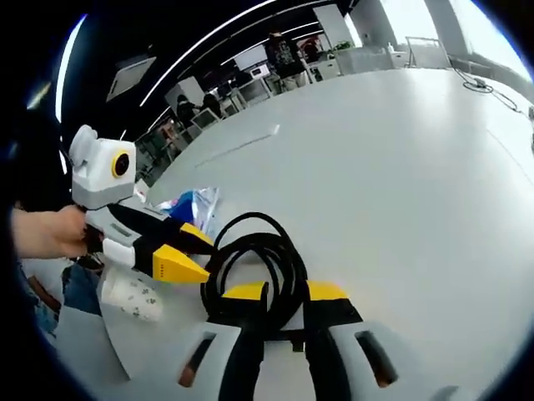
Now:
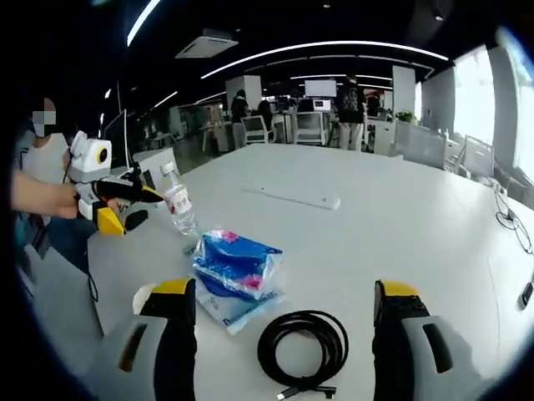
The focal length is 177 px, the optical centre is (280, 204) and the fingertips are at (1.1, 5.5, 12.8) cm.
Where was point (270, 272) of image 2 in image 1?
[208, 209]
